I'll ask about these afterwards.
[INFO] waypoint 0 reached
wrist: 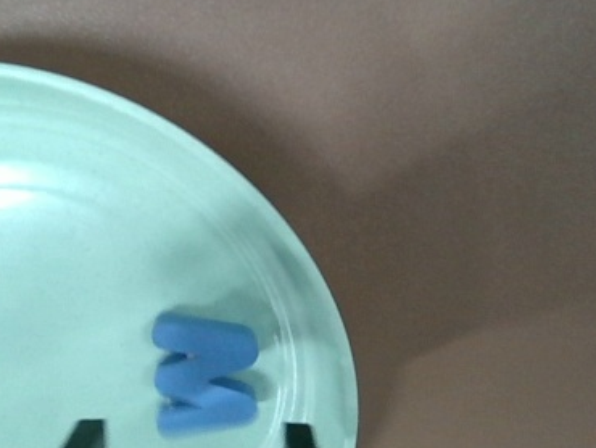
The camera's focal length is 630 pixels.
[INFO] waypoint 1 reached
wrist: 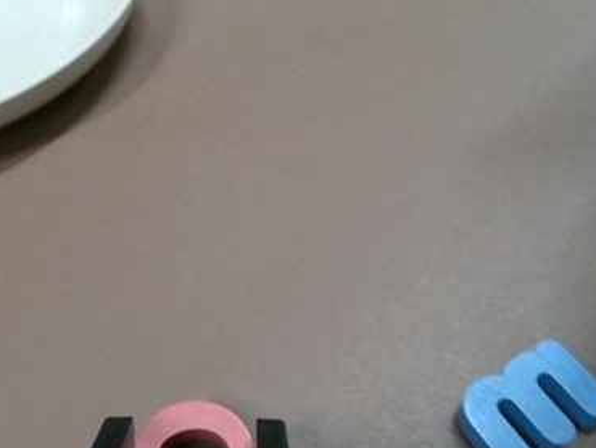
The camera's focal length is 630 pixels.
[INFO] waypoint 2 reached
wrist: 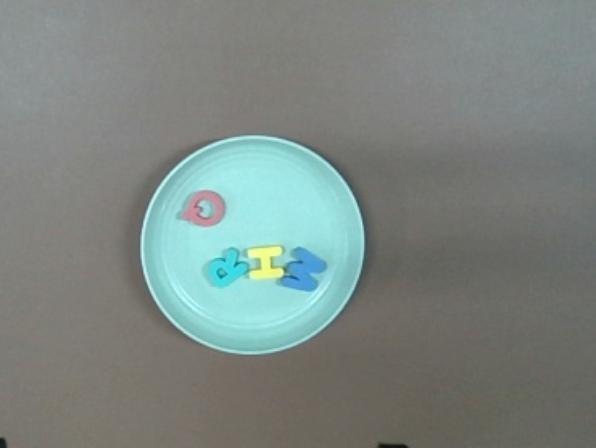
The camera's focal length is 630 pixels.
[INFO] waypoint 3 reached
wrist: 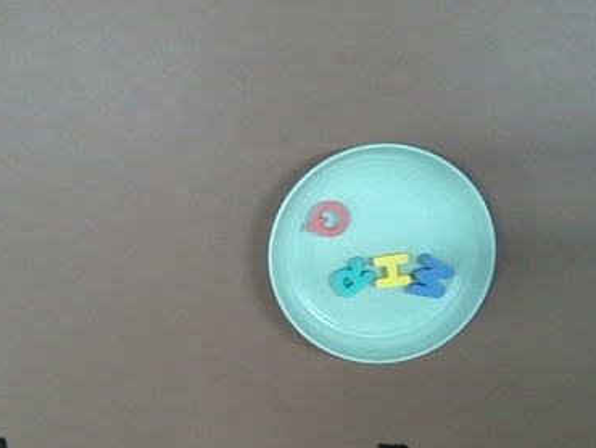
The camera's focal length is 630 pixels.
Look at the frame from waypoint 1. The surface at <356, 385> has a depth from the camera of 177 millimeters.
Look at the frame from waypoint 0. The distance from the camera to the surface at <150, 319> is 185 millimeters.
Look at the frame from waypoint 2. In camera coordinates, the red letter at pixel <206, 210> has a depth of 562 millimeters.
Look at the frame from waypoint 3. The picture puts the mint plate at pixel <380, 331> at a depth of 596 millimeters.
